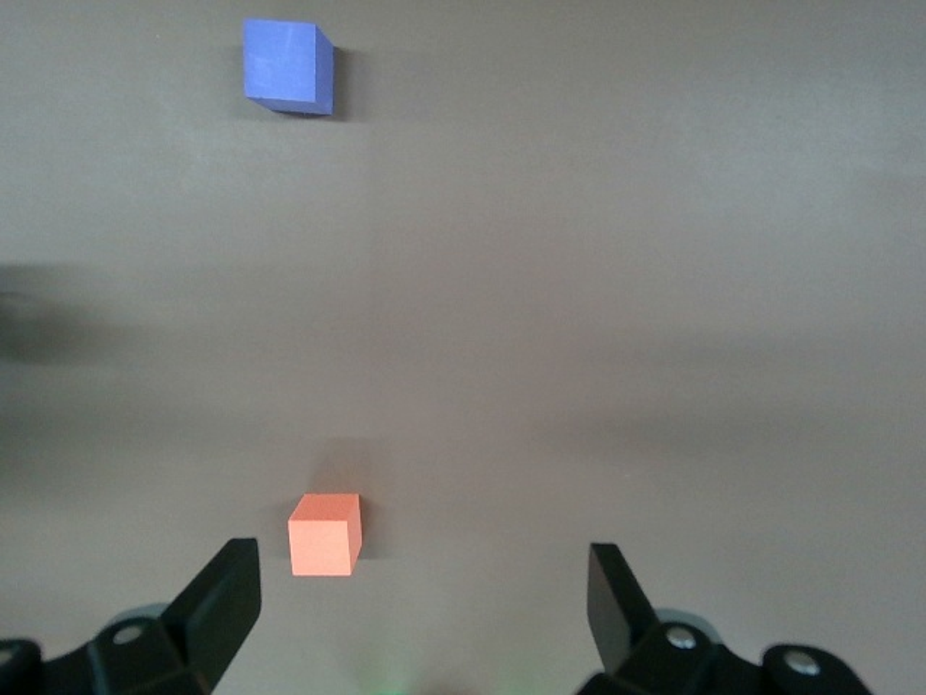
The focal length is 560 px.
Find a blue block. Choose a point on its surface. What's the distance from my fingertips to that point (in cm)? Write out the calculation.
Where the fingertips would meet: pixel (429, 553), depth ≈ 16.4 cm
Blue block: pixel (287, 54), depth ≈ 45.8 cm
Ahead = object depth − fingertip depth = 45.8 − 16.4 = 29.4 cm
Right of the fingertips ≈ -13.7 cm
Down from the fingertips ≈ -30.3 cm
Distance = √(ahead² + right² + down²) = √(29.4² + (-13.7)² + (-30.3)²) = 44.4 cm
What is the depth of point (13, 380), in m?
0.58
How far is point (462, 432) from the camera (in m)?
0.60
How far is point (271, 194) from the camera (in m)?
0.54
